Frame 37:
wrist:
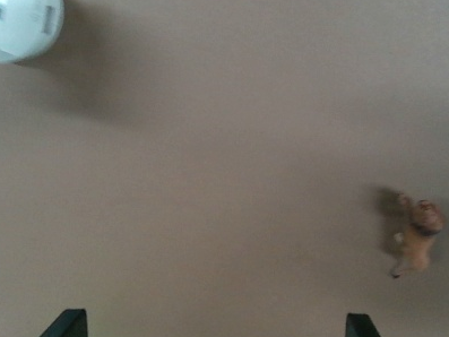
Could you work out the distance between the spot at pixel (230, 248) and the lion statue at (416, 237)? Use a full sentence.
Between the spot at pixel (230, 248) and the lion statue at (416, 237), the distance is 21.8 cm.
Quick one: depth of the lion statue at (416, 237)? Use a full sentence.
The lion statue at (416, 237) is at a depth of 46.1 cm.
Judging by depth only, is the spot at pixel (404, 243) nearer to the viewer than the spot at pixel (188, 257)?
Yep.
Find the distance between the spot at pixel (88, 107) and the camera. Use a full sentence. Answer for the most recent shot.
Measured from the camera, the spot at pixel (88, 107) is 49.9 cm away.
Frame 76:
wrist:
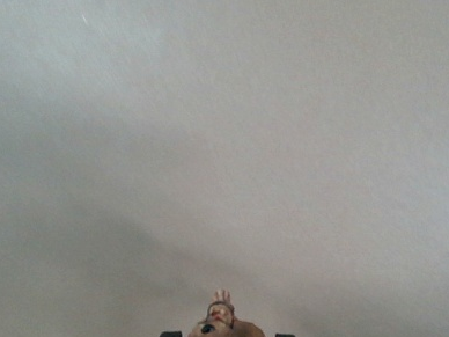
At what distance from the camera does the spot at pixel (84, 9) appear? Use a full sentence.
The image puts the spot at pixel (84, 9) at a depth of 28.5 cm.
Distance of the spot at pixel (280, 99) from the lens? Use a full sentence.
The spot at pixel (280, 99) has a depth from the camera of 26.5 cm.
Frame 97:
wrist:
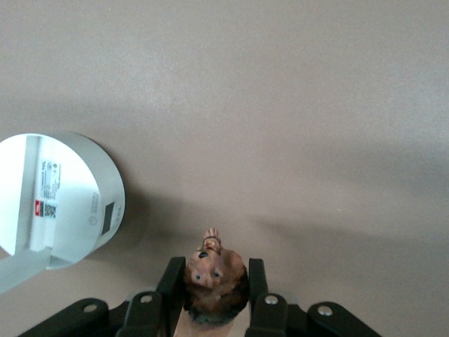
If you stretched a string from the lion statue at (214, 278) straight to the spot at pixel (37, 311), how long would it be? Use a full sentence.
The lion statue at (214, 278) and the spot at pixel (37, 311) are 28.9 cm apart.
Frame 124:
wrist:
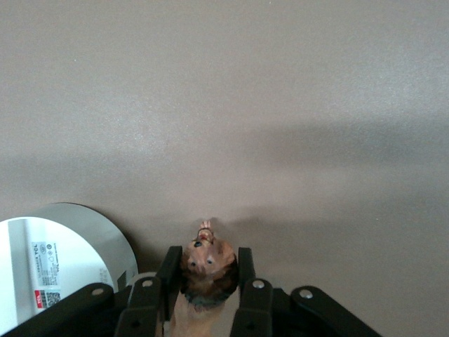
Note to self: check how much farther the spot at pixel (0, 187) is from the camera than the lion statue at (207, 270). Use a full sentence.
The depth gap between the lion statue at (207, 270) and the farther spot at pixel (0, 187) is 8.6 cm.
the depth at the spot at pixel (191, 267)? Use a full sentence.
Looking through the camera, the spot at pixel (191, 267) is about 13.8 cm away.
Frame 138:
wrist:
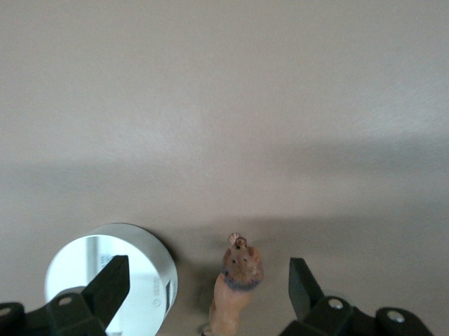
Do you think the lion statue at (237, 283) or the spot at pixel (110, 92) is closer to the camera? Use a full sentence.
For the lion statue at (237, 283) versus the spot at pixel (110, 92), closer to the camera is the lion statue at (237, 283).
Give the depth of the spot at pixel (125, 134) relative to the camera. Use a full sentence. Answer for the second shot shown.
The camera is separated from the spot at pixel (125, 134) by 28.0 cm.
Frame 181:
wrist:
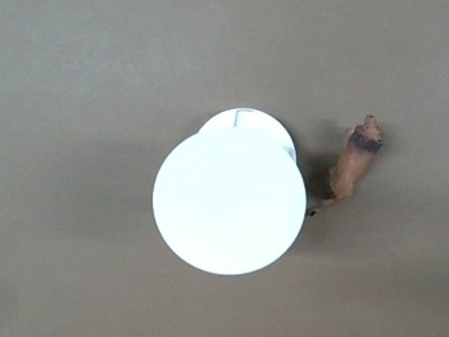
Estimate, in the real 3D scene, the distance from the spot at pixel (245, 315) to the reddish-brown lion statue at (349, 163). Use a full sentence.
A string stretched from the spot at pixel (245, 315) to the reddish-brown lion statue at (349, 163) would measure 23.1 cm.
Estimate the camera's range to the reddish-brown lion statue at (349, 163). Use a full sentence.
The z-distance from the camera to the reddish-brown lion statue at (349, 163) is 55.4 cm.
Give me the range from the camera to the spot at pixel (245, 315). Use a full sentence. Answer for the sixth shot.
The camera is separated from the spot at pixel (245, 315) by 64.0 cm.
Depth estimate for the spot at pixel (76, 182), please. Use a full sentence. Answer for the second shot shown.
The spot at pixel (76, 182) appears at a camera distance of 28.4 cm.
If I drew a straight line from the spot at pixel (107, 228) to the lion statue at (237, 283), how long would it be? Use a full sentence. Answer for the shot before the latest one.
The spot at pixel (107, 228) and the lion statue at (237, 283) are 14.5 cm apart.
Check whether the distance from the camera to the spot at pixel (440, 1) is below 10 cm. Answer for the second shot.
Nope.
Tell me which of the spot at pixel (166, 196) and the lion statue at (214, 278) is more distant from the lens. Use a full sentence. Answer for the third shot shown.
Ranking the spot at pixel (166, 196) and the lion statue at (214, 278) by depth, the farther comes out as the spot at pixel (166, 196).
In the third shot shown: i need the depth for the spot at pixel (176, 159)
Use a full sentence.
The camera sees the spot at pixel (176, 159) at a depth of 27.0 cm.
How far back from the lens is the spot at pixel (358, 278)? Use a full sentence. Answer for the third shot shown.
Looking through the camera, the spot at pixel (358, 278) is about 25.6 cm away.
